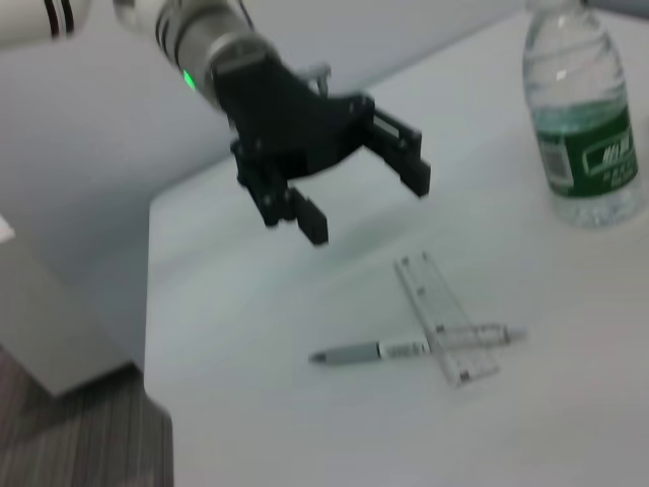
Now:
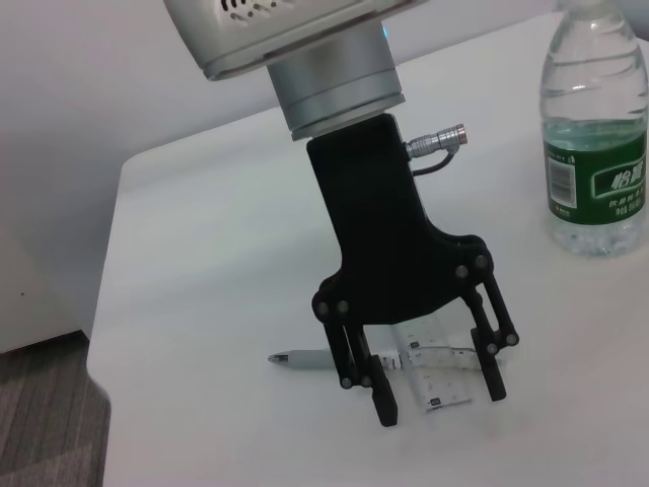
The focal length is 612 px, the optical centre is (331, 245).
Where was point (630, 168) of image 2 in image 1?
[617, 141]
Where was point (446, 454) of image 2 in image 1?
[480, 421]
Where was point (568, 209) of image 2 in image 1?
[566, 187]
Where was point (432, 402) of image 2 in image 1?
[461, 377]
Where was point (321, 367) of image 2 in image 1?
[359, 360]
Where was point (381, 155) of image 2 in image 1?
moved
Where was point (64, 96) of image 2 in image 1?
[91, 145]
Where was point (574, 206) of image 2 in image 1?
[571, 183]
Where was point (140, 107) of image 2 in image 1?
[161, 144]
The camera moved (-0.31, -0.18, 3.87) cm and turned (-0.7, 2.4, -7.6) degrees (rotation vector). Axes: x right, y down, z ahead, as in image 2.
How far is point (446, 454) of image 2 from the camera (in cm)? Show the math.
In image 1: (480, 421)
Lens distortion: small
Corrected for the turn = (480, 421) rotated by (0.7, -2.4, 7.6) degrees = (429, 428)
Parallax in y = 428 - 454 = -26 px
Pixels from centre = 428 - 245 = 183 px
Depth = (focal length × move down - pixels from centre × move ahead) / parallax = (612 × (-0.18) - 183 × 3.87) / (-26) = (-110.16 - 708.21) / (-26) = -818.37 / (-26) = 31.5 cm
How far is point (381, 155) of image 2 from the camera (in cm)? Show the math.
In image 1: it moved, so can't triangulate
Estimated depth ≈ 24.6 cm
